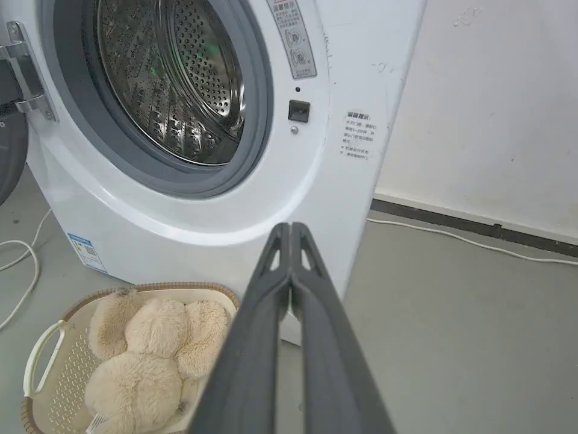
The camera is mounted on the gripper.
Operator: What's the camera's distance to the white wall @ (531,109) in millimeters?
Robot: 670 mm
Operator: Identify the one closer to the camera: point (184,147) or point (270,149).
Robot: point (270,149)
Operator: Given point (41,154) and point (102,380), return the one closer to the camera.
Robot: point (102,380)
Operator: Work out how far point (77,226) is from the camera's viewpoint. (in millimeters)
Robot: 598 mm
Operator: So how far away from us is point (551,327) in this picture in millimeters?
Robot: 668 mm
Operator: Is point (161,273) out past 1000 mm from the camera?
Robot: no
